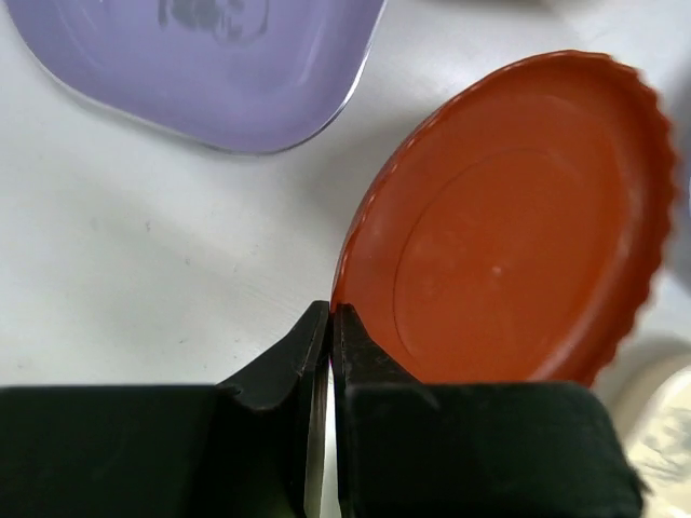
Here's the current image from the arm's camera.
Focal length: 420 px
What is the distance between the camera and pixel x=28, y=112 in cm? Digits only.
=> 20
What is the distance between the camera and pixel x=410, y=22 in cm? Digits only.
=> 20
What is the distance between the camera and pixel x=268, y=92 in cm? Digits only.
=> 20
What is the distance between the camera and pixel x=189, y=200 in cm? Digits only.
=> 21
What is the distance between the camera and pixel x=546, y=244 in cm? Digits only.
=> 17
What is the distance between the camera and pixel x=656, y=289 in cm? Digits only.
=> 25
